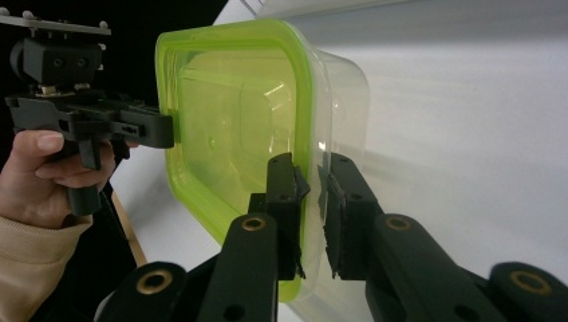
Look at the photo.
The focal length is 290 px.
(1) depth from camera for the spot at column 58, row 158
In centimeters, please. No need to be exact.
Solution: ~26 cm.
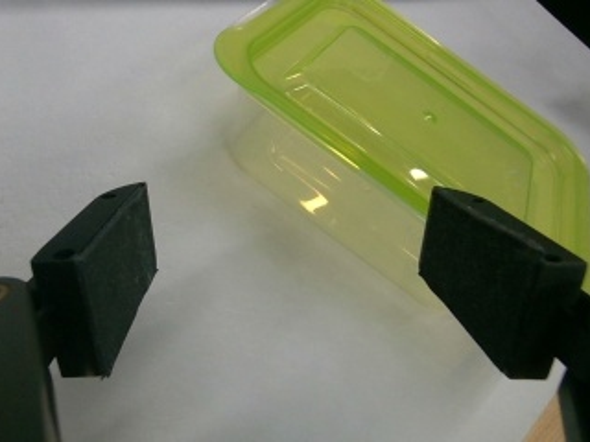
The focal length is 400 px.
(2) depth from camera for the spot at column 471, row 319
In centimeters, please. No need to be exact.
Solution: ~9 cm.
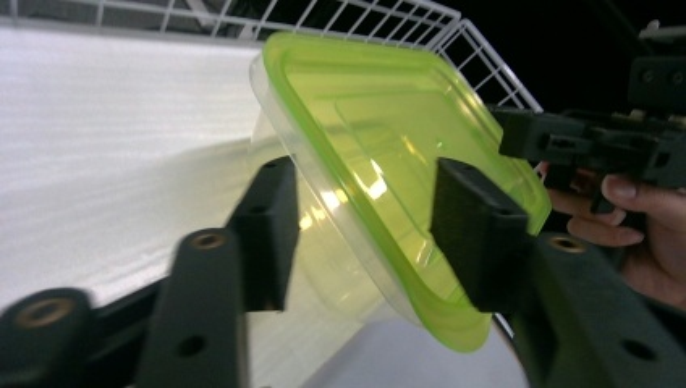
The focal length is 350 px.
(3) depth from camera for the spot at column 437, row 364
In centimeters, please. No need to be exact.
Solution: ~43 cm.
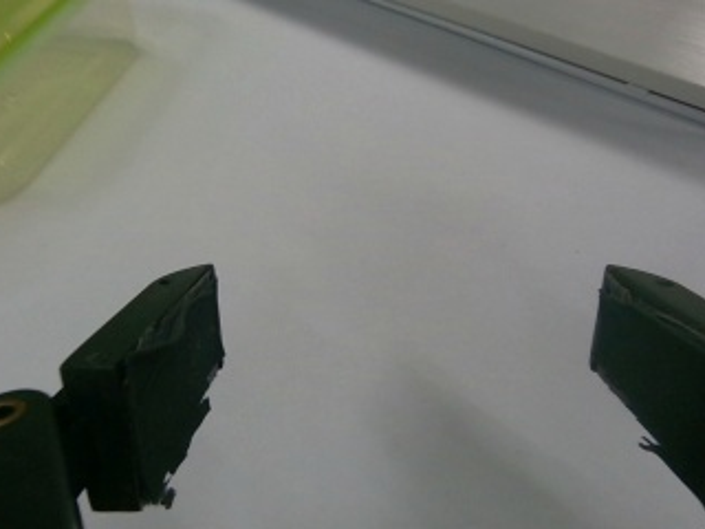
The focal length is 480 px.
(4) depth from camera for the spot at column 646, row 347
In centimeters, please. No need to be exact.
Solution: ~8 cm.
